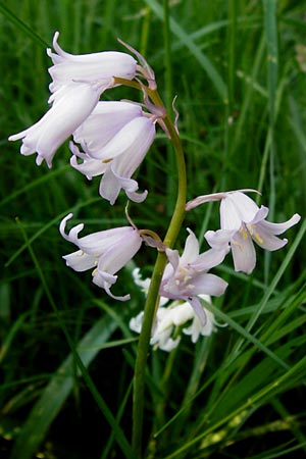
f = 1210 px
Prompt: Distance of the green stem at (154, 286) from the lens in cm? A rough figure will do. Number only.
Response: 29

Prompt: Camera distance of the flower cluster at (116, 167) in cm? A rough figure will do. Number only.
Response: 27

Prompt: Tell me if point (249, 214) is beyond 10cm from the camera. Return a boolean.
Response: True

Prompt: i need the depth for point (261, 235)
Answer in cm. A rough figure will do. Number only.
Response: 28

Prompt: How far does point (138, 392) lie from the point of view of this shot in cm? A rough figure will do. Number only.
Response: 31

Prompt: Tell me the distance from the viewpoint to point (140, 143). Answer in cm. A rough figure will do. Number only.
Response: 27

